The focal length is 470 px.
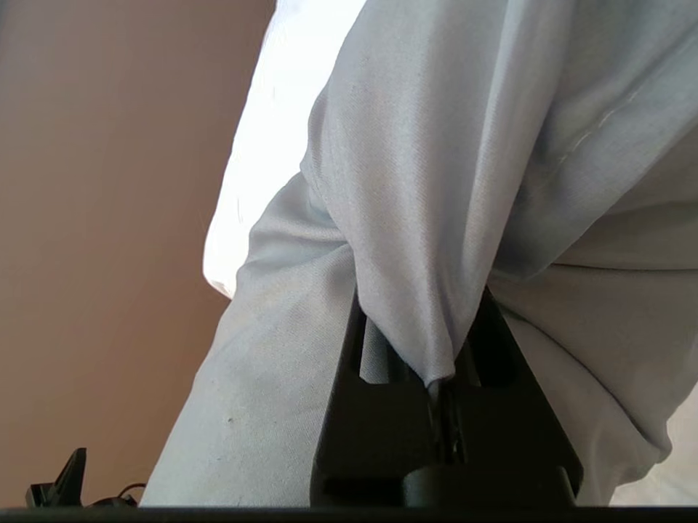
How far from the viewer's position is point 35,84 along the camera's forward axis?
153.5 centimetres

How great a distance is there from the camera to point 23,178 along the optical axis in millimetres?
1567

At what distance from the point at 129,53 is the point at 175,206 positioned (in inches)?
21.40

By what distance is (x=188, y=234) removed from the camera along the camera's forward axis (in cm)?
189.6

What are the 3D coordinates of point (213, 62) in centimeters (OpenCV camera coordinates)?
(-51.2, -75.7, 182.7)

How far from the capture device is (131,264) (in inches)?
70.58

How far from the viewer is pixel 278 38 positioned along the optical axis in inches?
44.41

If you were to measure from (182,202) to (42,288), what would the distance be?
54.7 cm

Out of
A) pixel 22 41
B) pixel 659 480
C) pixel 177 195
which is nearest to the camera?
pixel 659 480

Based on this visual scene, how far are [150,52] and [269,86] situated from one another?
0.832 m

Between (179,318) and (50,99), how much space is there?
875 mm

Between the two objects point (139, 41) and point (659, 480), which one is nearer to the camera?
point (659, 480)

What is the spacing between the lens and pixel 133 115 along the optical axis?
170.9 centimetres

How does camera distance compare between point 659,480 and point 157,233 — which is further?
point 157,233

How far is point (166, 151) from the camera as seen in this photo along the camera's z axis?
1.797 m

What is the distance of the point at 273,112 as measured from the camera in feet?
3.532

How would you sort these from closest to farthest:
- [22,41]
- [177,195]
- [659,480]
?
[659,480] → [22,41] → [177,195]

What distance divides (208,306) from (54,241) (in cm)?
59.1

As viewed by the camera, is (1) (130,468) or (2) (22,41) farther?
(1) (130,468)

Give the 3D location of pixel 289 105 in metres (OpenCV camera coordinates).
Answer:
(-0.127, -0.337, 1.030)

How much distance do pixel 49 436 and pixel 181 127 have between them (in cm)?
122.4

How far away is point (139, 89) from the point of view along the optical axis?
170.7 centimetres

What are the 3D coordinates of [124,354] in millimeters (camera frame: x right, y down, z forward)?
(-849, 355, 1848)
